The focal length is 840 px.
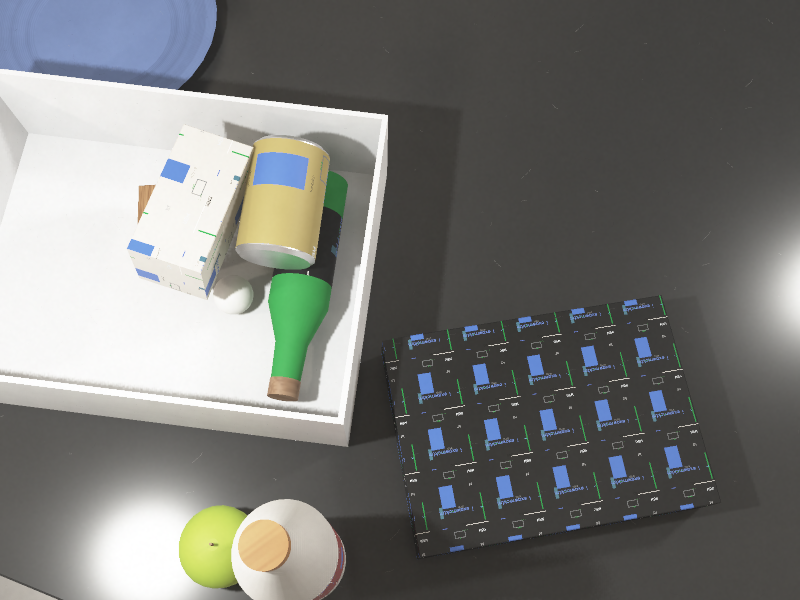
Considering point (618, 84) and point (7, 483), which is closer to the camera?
point (7, 483)

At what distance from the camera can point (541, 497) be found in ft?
2.487

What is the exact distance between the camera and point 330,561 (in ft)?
1.979

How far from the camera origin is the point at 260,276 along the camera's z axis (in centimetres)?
87.4

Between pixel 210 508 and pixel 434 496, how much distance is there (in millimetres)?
201

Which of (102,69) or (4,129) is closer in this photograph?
(4,129)

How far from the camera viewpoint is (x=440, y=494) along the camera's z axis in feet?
2.483

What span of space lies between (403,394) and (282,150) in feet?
0.821

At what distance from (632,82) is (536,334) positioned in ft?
1.147

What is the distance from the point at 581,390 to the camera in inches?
31.13

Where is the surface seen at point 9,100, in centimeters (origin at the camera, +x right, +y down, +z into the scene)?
(-39.8, -20.3, 85.8)

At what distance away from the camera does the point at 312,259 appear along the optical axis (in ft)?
2.538

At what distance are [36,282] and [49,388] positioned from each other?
19.1 cm

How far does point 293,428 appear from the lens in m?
0.759

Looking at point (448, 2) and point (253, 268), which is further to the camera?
point (448, 2)

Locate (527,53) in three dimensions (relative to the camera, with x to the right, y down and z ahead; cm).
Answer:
(14.7, -28.5, 97.3)

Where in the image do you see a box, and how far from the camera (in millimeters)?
(192, 213), 745 millimeters

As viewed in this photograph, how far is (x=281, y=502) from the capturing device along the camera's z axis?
0.616m
